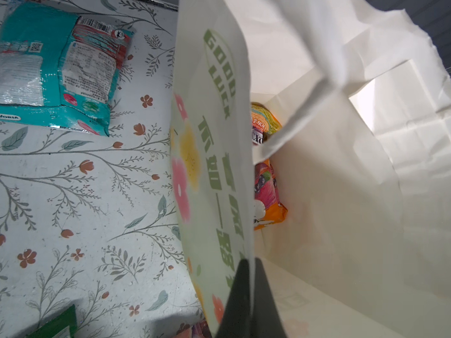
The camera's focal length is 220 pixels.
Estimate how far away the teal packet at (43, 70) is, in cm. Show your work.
Physical size ≈ 13.3 cm
Edge pixels: (31, 124), (58, 9)
Apparent size = √((58 − 31)² + (124 − 9)²) = 118 px
Distance = focal length × physical size / apparent size = 220 × 13.3 / 118 = 24.8 cm
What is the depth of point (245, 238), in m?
0.08
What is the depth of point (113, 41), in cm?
27.9
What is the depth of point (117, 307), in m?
0.26
